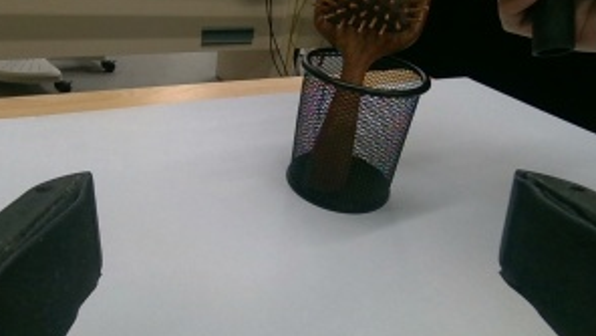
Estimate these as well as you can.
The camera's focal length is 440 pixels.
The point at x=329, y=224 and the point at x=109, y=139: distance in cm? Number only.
20

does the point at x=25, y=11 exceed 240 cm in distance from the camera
No.

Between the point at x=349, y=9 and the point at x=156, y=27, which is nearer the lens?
point at x=349, y=9

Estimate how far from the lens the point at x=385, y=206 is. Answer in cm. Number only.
34

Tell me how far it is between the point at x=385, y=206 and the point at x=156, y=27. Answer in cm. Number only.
128

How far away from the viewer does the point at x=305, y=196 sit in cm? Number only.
33

